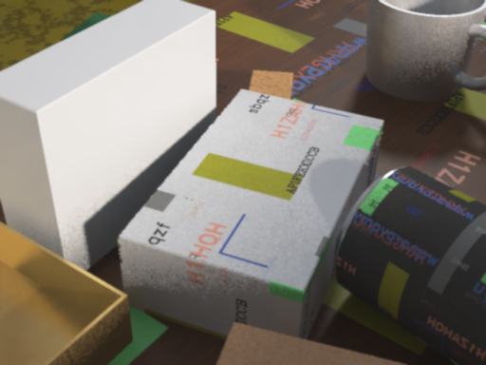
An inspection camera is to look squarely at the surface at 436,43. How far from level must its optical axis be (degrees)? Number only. 3
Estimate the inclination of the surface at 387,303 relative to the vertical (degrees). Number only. 8
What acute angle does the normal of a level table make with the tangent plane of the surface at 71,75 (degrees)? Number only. 90
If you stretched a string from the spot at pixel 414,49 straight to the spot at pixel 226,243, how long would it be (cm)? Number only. 26.2
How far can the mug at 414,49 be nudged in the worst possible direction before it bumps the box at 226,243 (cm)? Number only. 11.4
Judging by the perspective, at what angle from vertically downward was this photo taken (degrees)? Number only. 53
